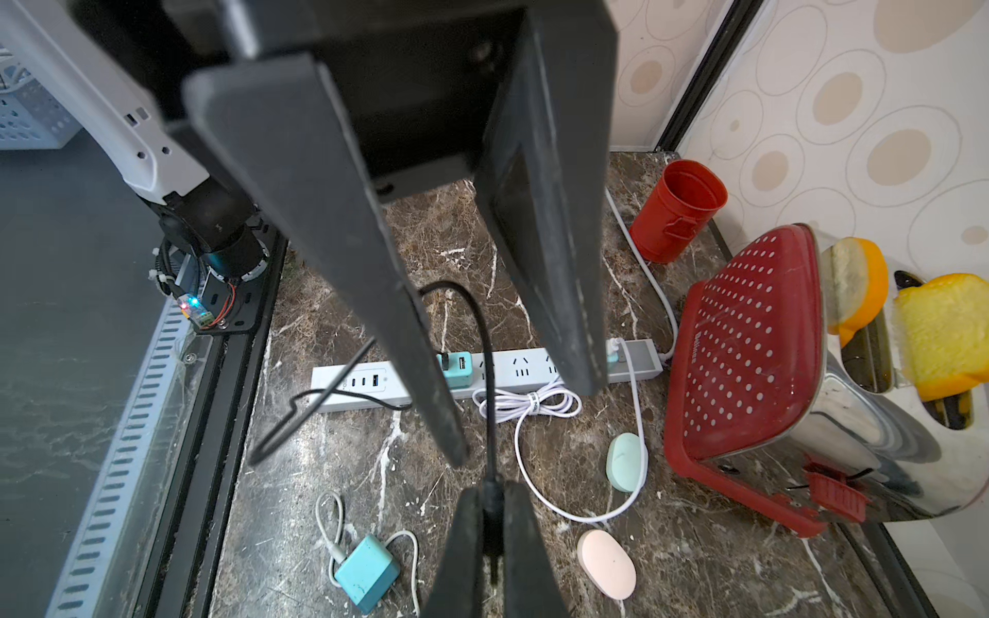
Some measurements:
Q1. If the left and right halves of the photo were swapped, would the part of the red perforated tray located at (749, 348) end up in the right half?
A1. No.

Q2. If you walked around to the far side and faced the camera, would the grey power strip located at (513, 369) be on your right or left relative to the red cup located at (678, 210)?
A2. Right.

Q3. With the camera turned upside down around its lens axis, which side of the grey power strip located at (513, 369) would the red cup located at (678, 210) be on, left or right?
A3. Left.

